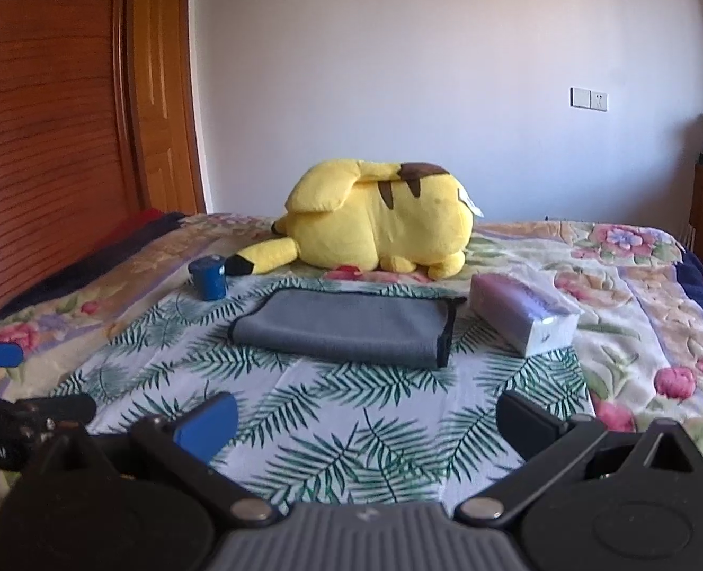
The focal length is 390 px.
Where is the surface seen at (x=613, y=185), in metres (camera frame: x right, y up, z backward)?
(1.085, 0.433, -1.338)

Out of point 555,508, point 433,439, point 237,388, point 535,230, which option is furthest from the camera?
point 535,230

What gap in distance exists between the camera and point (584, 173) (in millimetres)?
1368

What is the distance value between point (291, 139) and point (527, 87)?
105.9cm

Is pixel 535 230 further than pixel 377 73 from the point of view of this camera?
No

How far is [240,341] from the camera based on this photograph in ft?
1.597

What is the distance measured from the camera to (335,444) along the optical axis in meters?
0.336

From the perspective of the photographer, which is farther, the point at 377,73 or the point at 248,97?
the point at 248,97

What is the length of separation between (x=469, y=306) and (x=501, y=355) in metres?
0.126

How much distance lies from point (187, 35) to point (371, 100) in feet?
3.357

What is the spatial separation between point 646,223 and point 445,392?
1561 millimetres

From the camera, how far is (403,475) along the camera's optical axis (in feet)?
0.966

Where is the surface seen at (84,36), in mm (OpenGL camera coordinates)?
(-662, 619, -646)

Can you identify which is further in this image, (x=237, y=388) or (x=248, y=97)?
(x=248, y=97)

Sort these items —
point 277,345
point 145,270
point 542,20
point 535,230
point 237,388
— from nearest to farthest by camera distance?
1. point 237,388
2. point 277,345
3. point 145,270
4. point 535,230
5. point 542,20

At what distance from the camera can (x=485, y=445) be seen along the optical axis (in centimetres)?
31.9

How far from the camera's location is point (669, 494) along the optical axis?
0.145ft

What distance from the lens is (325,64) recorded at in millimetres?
1518

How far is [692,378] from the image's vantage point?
0.365 metres

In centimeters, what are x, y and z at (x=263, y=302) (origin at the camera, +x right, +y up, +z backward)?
(-13.3, -2.4, -58.3)

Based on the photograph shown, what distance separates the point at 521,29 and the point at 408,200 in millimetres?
1165

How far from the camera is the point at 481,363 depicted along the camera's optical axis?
1.420ft

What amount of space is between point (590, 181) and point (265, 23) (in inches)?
63.09
